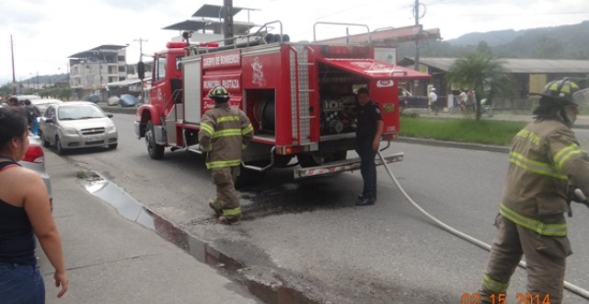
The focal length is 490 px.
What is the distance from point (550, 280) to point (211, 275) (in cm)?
294

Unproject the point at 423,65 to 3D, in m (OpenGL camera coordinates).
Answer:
(8.50, 5.65, -32.28)

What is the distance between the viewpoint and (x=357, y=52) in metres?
7.59

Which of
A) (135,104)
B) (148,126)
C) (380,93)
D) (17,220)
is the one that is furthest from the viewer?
(135,104)

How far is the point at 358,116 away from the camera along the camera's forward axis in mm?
7148

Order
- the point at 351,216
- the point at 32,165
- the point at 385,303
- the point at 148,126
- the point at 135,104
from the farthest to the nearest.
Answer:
the point at 135,104 > the point at 148,126 > the point at 351,216 > the point at 32,165 > the point at 385,303

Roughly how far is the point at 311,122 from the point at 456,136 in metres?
8.15

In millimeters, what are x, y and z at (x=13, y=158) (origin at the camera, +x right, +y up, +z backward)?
(-1435, -35, -2508)

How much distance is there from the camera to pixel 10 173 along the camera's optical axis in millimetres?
2371

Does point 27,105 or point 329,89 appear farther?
point 27,105

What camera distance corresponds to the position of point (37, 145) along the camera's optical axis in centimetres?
554

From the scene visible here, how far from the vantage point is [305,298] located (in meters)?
4.18

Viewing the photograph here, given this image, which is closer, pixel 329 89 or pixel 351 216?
pixel 351 216

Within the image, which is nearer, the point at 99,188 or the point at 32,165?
the point at 32,165

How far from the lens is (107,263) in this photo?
16.6 feet

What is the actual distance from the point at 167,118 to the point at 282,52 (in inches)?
183

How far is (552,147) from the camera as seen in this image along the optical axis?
297cm

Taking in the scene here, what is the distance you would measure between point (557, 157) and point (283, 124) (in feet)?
14.7

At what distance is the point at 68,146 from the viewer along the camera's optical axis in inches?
535

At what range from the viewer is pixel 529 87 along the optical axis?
31344mm

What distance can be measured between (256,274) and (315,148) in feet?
9.54

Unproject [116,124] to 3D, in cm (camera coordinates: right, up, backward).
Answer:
(-920, 140, -2539)

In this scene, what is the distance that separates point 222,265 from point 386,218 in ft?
8.11
